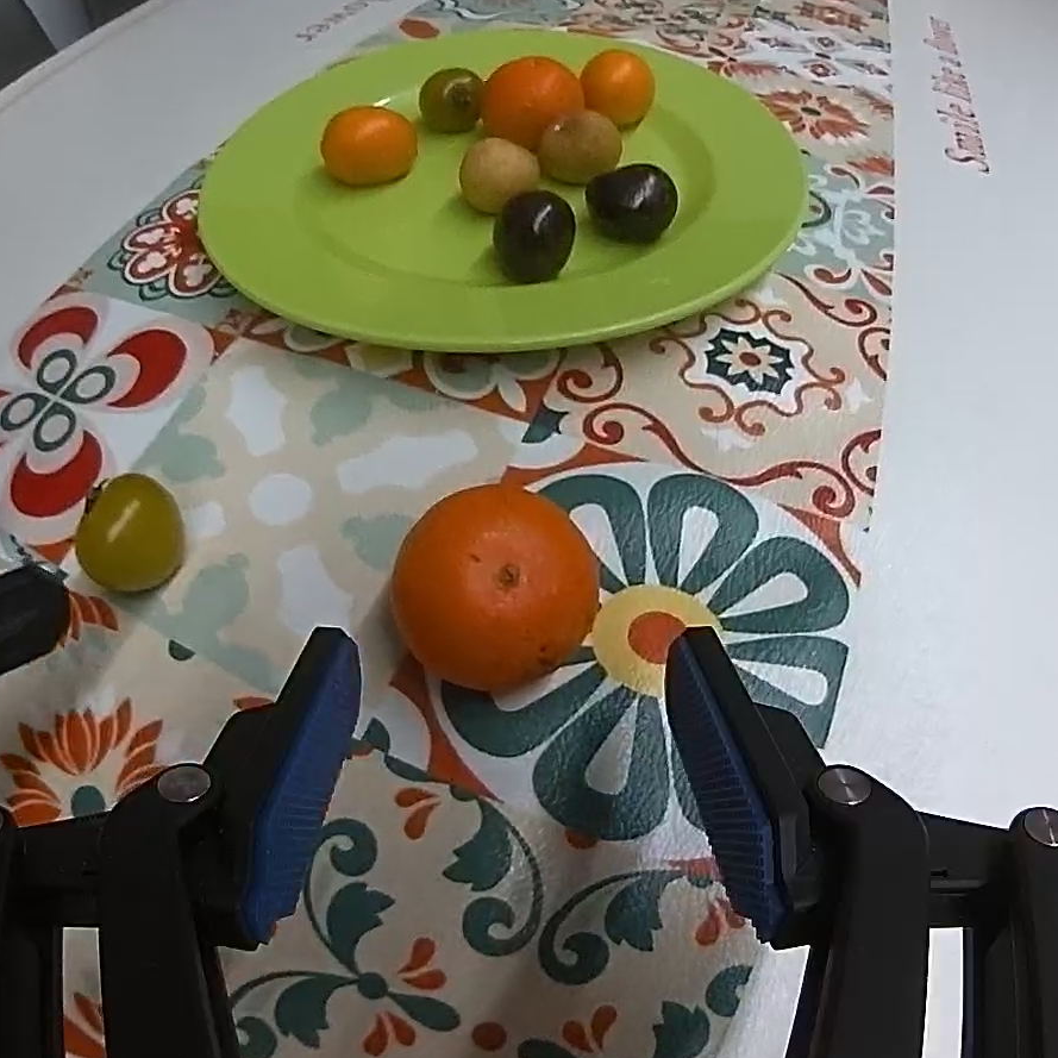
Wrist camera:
Which way does the yellow-green fruit at (129, 542) travel if it's shoved outward, away from the photo's middle, left or right?
1: left
2: right
1
If this were one lens of a stereo pair, which would show the larger disparity between left and right images: the yellow-green fruit at (129, 542) or the tan round fruit at (499, 171)?
1: the tan round fruit
2: the yellow-green fruit
2
Suppose the frame were flipped horizontally; would the yellow-green fruit at (129, 542) then be leftward of the orange at (492, 584)?
1: no
2: yes
1
